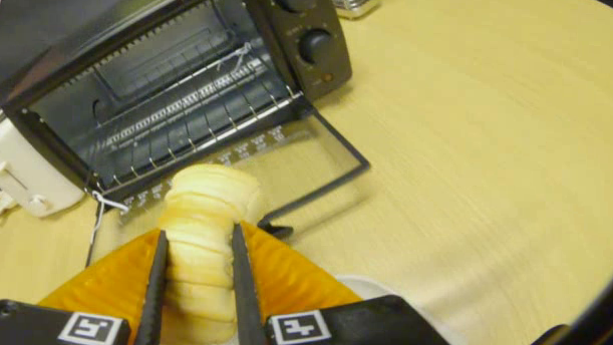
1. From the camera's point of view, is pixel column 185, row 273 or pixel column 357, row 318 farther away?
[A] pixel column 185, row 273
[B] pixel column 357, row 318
[A] pixel column 185, row 273
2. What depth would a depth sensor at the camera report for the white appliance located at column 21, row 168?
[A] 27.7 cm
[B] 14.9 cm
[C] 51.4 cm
[A] 27.7 cm
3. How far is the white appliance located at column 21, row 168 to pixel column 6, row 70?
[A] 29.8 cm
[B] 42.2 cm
[B] 42.2 cm
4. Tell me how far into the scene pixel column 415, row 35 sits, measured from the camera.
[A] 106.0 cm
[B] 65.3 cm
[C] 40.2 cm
[C] 40.2 cm
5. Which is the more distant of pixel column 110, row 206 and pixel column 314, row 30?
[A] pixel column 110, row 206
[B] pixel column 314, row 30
[A] pixel column 110, row 206
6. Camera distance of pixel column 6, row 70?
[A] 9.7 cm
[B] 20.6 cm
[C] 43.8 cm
[C] 43.8 cm
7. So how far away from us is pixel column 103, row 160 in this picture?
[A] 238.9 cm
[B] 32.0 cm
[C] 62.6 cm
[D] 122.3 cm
[B] 32.0 cm
